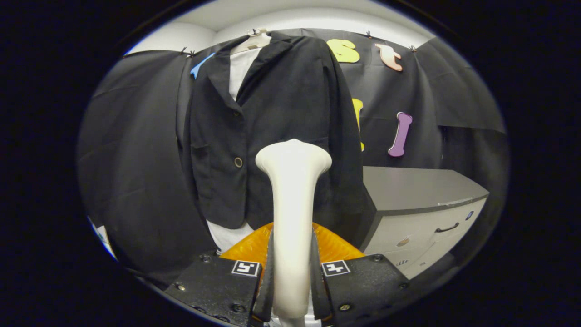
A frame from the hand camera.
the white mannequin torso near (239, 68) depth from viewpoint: 0.274 m
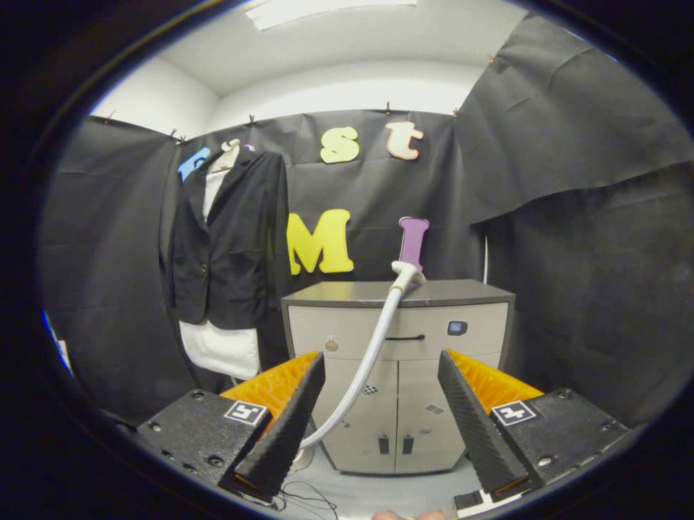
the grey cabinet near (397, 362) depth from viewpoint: 0.482 m
